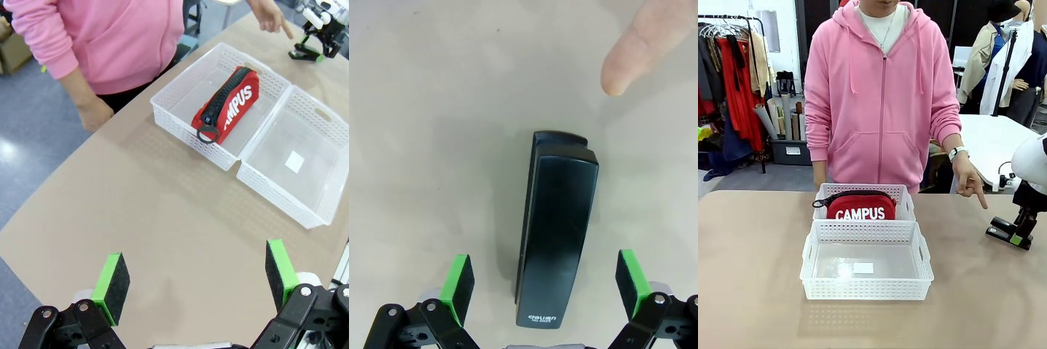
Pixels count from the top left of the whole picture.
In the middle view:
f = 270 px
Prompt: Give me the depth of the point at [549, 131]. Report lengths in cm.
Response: 15.5 cm.

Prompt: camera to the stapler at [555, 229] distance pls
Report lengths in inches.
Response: Roughly 4.8 in.

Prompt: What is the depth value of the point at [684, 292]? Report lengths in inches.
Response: Approximately 7.1 in.

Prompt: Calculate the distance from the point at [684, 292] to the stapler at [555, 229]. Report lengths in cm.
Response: 14.9 cm or so.

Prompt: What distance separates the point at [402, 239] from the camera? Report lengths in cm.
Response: Depth: 17.6 cm.

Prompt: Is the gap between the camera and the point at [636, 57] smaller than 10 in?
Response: yes

